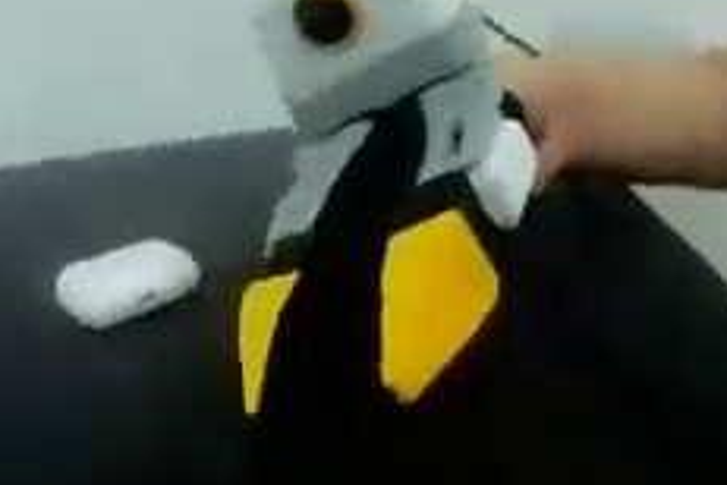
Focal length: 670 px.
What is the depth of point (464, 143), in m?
0.196
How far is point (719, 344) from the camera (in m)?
0.183
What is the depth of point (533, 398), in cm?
17.7
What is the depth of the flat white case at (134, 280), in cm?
28.2
